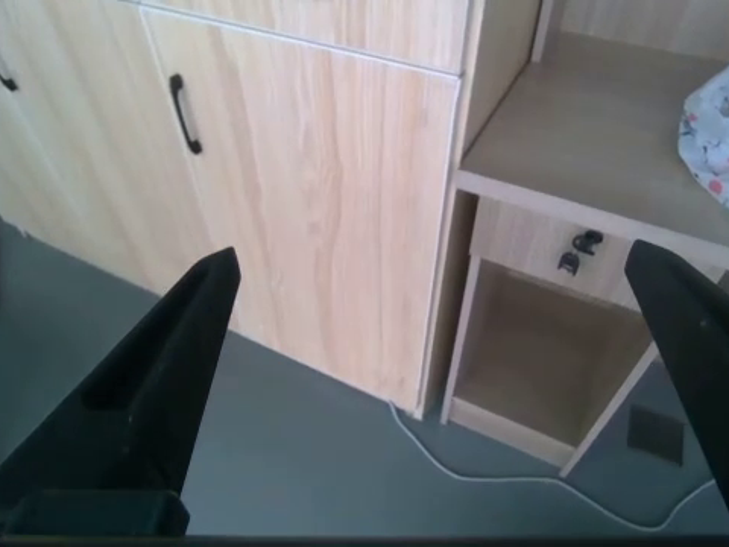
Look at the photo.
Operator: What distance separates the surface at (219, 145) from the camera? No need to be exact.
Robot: Around 0.74 metres.
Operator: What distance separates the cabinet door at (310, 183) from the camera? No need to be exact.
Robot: Around 0.71 metres.
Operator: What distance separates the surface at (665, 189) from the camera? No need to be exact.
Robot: Around 0.55 metres.
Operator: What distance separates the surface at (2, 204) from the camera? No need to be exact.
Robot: Around 1.27 metres.
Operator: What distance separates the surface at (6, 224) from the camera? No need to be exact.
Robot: Around 1.42 metres.
